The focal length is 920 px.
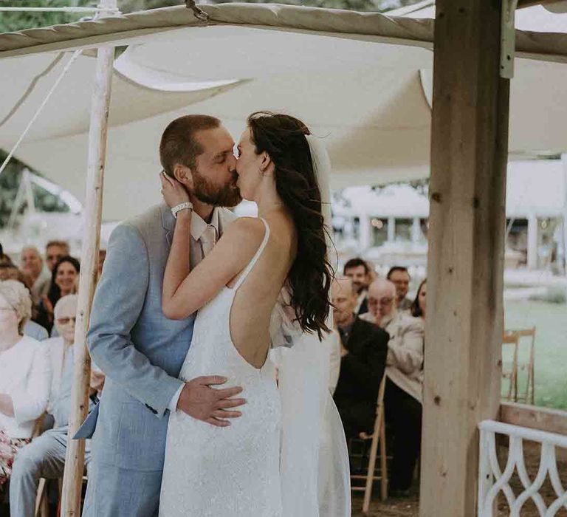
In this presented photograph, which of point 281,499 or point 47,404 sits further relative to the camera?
point 47,404

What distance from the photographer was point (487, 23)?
2896mm

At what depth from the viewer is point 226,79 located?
19.3ft

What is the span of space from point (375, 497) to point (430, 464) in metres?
3.53

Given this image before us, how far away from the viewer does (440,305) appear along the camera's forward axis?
9.65ft

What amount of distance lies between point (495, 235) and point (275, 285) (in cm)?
74

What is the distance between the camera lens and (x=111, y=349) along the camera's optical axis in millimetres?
2691

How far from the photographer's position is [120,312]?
2.70 m

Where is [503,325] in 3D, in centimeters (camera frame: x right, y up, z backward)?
(73, -22, -306)

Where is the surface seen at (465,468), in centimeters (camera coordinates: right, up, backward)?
(58, -67, -295)

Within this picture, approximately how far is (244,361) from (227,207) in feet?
1.67

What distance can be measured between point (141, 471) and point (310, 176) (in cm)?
105

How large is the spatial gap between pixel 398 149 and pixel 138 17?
5.20 m

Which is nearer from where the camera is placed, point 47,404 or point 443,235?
point 443,235

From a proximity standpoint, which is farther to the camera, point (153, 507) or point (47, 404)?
point (47, 404)

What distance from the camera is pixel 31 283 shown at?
8.48 meters

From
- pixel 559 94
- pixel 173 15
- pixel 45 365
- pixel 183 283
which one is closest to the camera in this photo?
pixel 183 283

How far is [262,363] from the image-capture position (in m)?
2.89

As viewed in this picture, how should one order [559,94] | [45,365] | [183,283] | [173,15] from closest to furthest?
[183,283], [173,15], [45,365], [559,94]

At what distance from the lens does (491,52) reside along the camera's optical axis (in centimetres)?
290

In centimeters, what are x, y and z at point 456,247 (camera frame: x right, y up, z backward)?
(55, 3, -291)

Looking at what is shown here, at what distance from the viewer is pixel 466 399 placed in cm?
291

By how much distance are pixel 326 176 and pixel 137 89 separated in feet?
11.4
